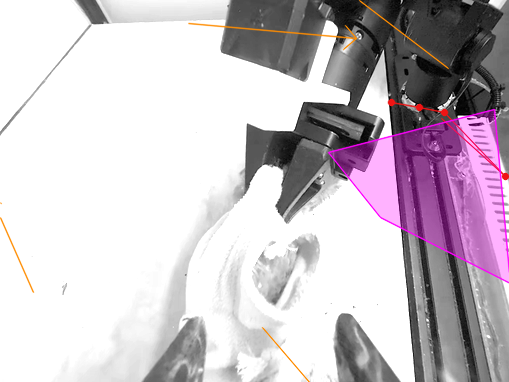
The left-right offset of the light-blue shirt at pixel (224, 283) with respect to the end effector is two centimetres to the left.
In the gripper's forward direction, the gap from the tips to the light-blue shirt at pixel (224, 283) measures four centimetres.
